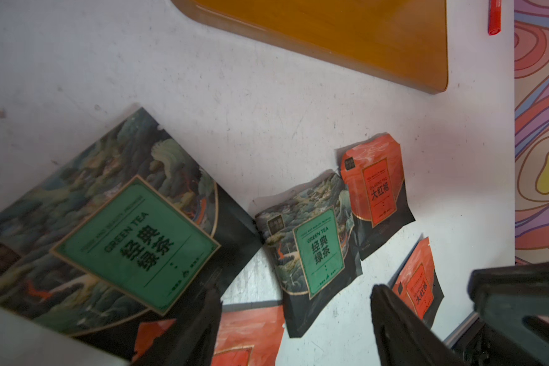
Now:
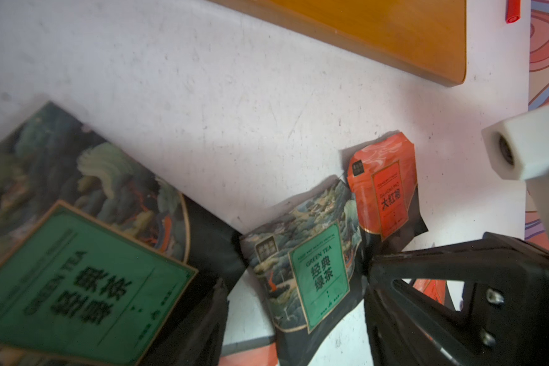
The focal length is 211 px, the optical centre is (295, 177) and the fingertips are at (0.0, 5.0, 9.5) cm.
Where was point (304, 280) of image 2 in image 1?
[306, 253]
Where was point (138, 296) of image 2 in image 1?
[176, 255]
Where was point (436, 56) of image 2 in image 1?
[419, 68]
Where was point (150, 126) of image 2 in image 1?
[189, 128]
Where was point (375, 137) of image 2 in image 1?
[365, 138]
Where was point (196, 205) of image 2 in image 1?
[223, 191]
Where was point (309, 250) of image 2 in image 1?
[309, 229]
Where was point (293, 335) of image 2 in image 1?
[297, 298]
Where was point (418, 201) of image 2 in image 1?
[406, 194]
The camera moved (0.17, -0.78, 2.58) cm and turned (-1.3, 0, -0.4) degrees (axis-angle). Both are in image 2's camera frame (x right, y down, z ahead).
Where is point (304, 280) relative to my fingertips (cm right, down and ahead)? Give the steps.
Match in image 1: (306, 253)
Lens distortion: small
With the camera's turn undone = (306, 253) rotated by (1.3, 0, 0.4) degrees = (305, 248)
Disparity in y = 248 - 280 = -32 px
Pixels from centre = 248 - 177 = 71 px
Depth = (focal length · move down - pixels from centre · move ahead) / disparity = (211 · (-0.78) - 71 · 2.58) / (-32) = (-164.58 - 183.18) / (-32) = -347.76 / (-32) = 10.9 cm
Right of the camera ≈ 0.5 cm
Down from the camera ≈ 5.0 cm
Offset = (right, down, depth) - fingertips = (0.5, 5.0, 10.9) - (0.0, 5.0, 9.5) = (0.5, 0.0, 1.4) cm
Would closing now pinch that exact spot? maybe
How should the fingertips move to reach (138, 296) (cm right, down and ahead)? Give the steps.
Match in image 1: (176, 255)
Lens distortion: small
With the camera's turn undone = (176, 255) rotated by (1.3, 0, 0.4) degrees = (176, 249)
Disparity in y = 249 - 296 = -47 px
Pixels from centre = 249 - 177 = 72 px
Depth = (focal length · move down - pixels from centre · move ahead) / disparity = (211 · (-0.78) - 72 · 2.58) / (-47) = (-164.58 - 185.76) / (-47) = -350.34 / (-47) = 7.5 cm
Right of the camera ≈ -5.6 cm
Down from the camera ≈ 4.0 cm
Offset = (right, down, depth) - fingertips = (-5.6, 4.0, 7.5) - (0.0, 5.0, 9.5) = (-5.6, -1.0, -2.0) cm
Would closing now pinch that exact spot? no
